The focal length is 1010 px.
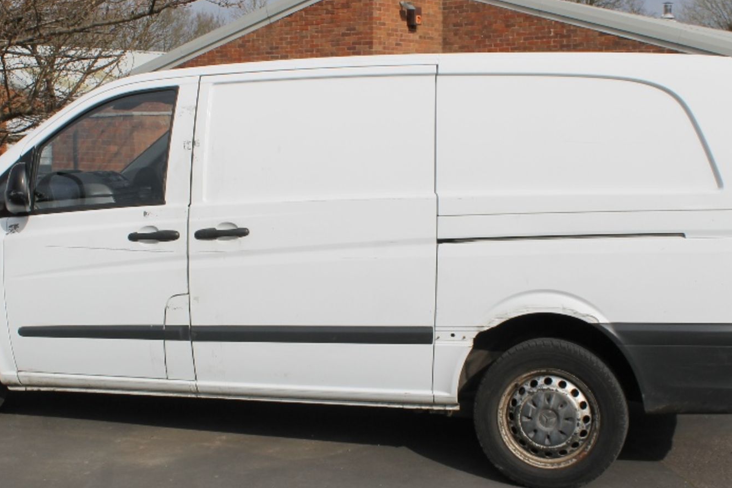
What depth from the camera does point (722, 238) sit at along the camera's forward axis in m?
4.75

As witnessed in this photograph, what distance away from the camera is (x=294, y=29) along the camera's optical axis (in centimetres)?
1644

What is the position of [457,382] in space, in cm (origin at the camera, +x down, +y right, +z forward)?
(70, 46, 517)

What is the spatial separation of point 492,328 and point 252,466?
1.51 metres

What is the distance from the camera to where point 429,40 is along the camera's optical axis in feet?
55.3

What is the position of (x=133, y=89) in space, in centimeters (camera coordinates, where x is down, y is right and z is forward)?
(-87, -131, 563)

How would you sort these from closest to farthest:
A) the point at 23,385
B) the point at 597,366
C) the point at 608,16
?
the point at 597,366 < the point at 23,385 < the point at 608,16

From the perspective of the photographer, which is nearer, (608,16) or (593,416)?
(593,416)

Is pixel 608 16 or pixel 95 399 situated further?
pixel 608 16

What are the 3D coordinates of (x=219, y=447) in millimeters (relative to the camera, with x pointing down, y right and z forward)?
(1166, -842, 5774)

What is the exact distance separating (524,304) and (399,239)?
689 mm

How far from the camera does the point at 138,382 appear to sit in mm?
5579

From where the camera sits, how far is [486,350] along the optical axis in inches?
205

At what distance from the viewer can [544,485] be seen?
5059 millimetres

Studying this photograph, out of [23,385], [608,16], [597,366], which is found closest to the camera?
[597,366]

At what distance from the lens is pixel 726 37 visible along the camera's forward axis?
17.0 metres

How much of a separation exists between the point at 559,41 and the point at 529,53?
1139cm

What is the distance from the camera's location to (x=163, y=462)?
216 inches

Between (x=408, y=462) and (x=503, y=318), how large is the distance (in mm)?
1055

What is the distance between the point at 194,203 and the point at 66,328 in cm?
107

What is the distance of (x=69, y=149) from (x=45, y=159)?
0.49 ft

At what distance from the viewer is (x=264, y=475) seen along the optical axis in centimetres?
530

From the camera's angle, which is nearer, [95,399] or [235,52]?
[95,399]
